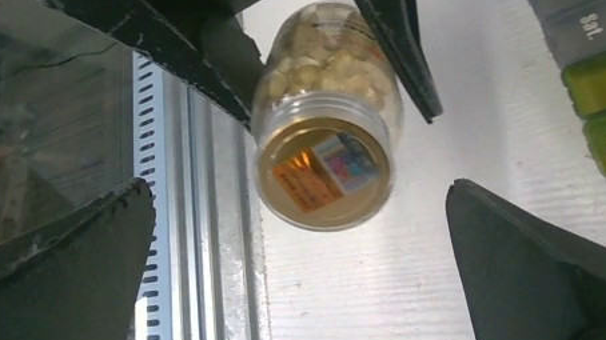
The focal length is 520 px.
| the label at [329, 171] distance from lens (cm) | 14.3 |
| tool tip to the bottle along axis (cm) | 0.8 |
